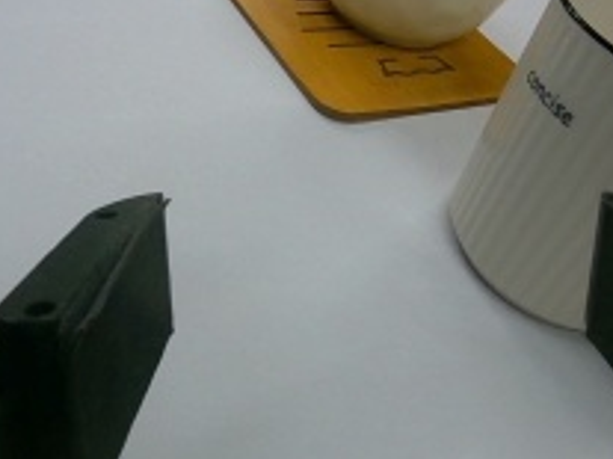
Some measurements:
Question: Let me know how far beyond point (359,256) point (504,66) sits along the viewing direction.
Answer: roughly 120 millimeters

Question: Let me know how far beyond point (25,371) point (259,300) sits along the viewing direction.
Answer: roughly 135 millimeters

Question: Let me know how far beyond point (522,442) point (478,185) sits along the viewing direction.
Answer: roughly 32 millimeters

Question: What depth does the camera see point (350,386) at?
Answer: roughly 187 millimeters

